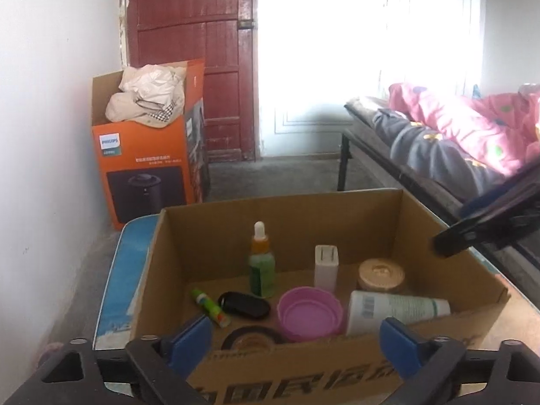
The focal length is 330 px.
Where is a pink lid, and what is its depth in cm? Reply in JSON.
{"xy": [310, 313], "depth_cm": 35.2}
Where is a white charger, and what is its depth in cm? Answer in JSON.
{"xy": [326, 265], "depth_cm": 36.5}
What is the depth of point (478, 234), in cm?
16.3
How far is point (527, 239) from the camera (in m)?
0.453
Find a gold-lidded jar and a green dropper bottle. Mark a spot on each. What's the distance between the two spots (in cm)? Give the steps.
Gold-lidded jar: pixel (381, 275), depth: about 35.6 cm
Green dropper bottle: pixel (261, 265), depth: about 35.8 cm
Offset in the image plane: about 13.5 cm
Depth offset = 35.8 - 35.6 = 0.2 cm
Total distance = sqrt(offset in the image plane^2 + depth offset^2) = sqrt(13.5^2 + 0.2^2) = 13.5 cm
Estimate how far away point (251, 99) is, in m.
1.826
